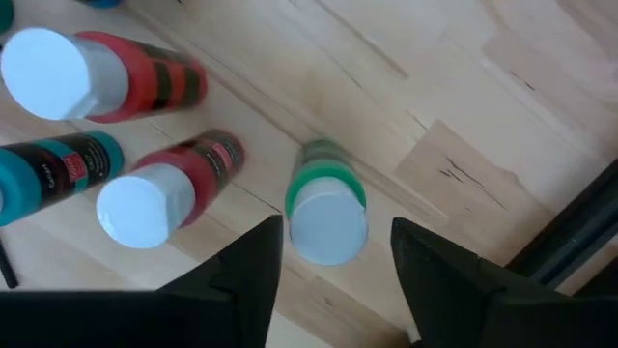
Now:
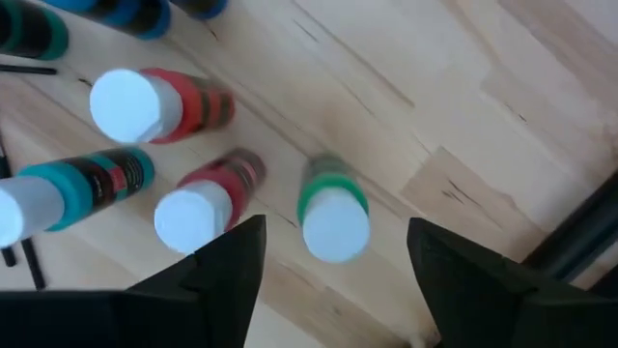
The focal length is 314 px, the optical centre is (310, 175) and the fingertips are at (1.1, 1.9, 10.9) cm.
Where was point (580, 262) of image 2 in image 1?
[591, 244]
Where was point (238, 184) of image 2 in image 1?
[206, 168]
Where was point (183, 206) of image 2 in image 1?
[129, 193]
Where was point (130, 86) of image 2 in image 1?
[50, 49]
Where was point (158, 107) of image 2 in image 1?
[88, 76]
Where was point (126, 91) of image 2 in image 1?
[45, 56]
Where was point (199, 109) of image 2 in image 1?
[153, 83]
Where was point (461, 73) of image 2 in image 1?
[460, 38]
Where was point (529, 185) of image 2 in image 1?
[536, 160]
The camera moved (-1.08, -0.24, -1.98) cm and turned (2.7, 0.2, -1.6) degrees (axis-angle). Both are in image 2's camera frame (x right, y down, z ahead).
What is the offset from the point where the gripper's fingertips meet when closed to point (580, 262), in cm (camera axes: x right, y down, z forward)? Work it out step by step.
Match in image 1: (591, 244)
Lens distortion: small
With the camera's turn undone = (591, 244) rotated by (-2.7, -0.2, 1.6) degrees = (590, 267)
Parallax in x = 590 - 580 = 10 px
Pixels from centre = 590 - 310 = 280 px
Depth = (focal length × move right - pixels from centre × move ahead) / parallax = (314 × (-1.08) - 280 × (-1.98)) / 10 = (-339.12 - (-554.4)) / 10 = 215.28 / 10 = 21.5 cm
Right of the camera ≈ 18.8 cm
Down from the camera ≈ 6.0 cm
Offset = (right, down, depth) - fingertips = (18.8, 6.0, 21.5) - (1.1, 1.9, 10.9) = (17.7, 4.1, 10.6) cm
Is that point where the fingertips would close? no
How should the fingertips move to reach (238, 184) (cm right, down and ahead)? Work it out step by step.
Match in image 1: (206, 168)
Lens distortion: small
With the camera's turn undone = (206, 168) rotated by (-2.7, -0.2, 1.6) degrees = (205, 180)
Parallax in x = 205 - 238 = -33 px
Pixels from centre = 205 - 310 = -105 px
Depth = (focal length × move right - pixels from centre × move ahead) / parallax = (314 × (-1.08) - (-105) × (-1.98)) / (-33) = (-339.12 - 207.9) / (-33) = -547.02 / (-33) = 16.6 cm
Right of the camera = (x - centre x) × depth / focal length = (238 - 310) × 16.6 / 314 = -3.8 cm
Down from the camera = (y - centre y) × depth / focal length = (184 - 175) × 16.6 / 314 = 0.5 cm
Offset = (right, down, depth) - fingertips = (-3.8, 0.5, 16.6) - (1.1, 1.9, 10.9) = (-4.9, -1.4, 5.7) cm
Is that point where the fingertips would close? no
